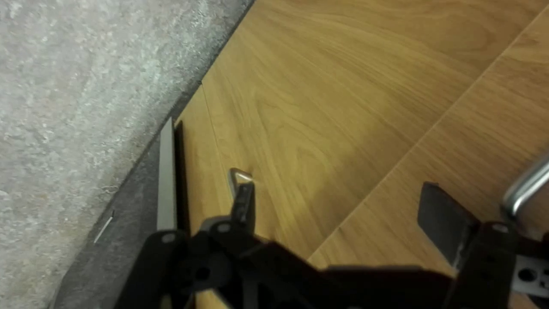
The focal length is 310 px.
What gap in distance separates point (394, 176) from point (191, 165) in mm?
386

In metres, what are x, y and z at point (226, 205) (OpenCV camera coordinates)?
(-0.060, 0.061, 0.385)

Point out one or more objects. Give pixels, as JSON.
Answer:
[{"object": "drawer handle", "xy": [527, 186]}]

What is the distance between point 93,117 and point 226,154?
549mm

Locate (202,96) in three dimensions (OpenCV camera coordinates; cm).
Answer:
(-15.5, -12.4, 66.5)

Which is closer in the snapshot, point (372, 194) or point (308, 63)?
point (372, 194)

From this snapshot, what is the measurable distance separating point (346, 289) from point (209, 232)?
5.6 cm

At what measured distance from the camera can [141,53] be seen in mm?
762

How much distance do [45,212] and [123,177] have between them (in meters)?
0.242

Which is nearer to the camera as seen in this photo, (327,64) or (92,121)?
(327,64)

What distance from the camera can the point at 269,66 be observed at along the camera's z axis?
0.463 meters

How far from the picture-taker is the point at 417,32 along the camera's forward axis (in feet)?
0.875

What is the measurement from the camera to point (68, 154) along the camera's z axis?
0.839m

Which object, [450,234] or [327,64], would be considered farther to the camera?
[327,64]

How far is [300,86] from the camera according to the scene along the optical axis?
0.372m

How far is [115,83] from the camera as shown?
0.781m

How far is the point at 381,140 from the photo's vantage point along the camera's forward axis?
0.243m

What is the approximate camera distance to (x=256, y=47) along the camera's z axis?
1.769 feet
